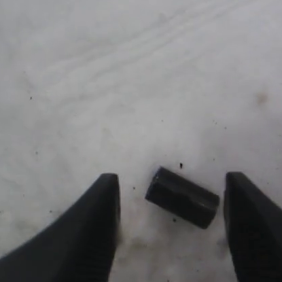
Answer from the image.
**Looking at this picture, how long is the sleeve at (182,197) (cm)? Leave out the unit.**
3.6

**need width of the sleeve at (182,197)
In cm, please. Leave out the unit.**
1.8

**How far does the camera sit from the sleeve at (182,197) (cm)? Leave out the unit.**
16.5

